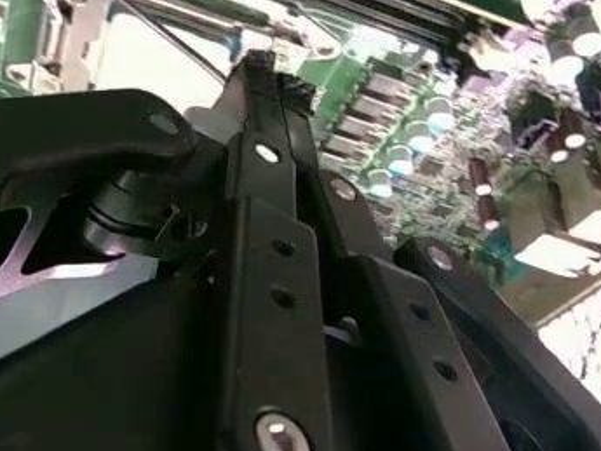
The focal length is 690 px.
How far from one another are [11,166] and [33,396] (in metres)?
0.032

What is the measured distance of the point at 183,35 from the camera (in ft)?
0.683

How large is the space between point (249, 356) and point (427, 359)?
25 mm

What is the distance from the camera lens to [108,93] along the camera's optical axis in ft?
0.353

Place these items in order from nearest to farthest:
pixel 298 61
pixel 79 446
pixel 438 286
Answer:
pixel 79 446 → pixel 438 286 → pixel 298 61

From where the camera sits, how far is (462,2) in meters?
0.165

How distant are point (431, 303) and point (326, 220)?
0.025 m

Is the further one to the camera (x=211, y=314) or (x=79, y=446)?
(x=211, y=314)

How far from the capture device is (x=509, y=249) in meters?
0.292

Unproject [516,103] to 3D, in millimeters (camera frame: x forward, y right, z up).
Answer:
(236, 71, 41)

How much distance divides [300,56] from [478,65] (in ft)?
0.174

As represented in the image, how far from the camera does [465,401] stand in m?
0.084

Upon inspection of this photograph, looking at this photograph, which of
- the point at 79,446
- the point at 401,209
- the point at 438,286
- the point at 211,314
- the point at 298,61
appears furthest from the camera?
the point at 401,209

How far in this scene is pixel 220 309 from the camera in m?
0.080

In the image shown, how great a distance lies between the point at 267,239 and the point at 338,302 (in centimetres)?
1.8

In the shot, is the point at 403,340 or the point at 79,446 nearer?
the point at 79,446

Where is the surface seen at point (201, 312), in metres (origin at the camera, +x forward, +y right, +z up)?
(0.084, -0.012, -0.010)

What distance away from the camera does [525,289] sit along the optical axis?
288 mm

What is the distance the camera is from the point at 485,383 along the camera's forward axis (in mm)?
108

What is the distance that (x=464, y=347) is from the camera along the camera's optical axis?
0.364 ft

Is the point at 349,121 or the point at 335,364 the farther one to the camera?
the point at 349,121

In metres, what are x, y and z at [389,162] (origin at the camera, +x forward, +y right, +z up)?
(0.253, 0.031, 0.023)

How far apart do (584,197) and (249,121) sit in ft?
0.495
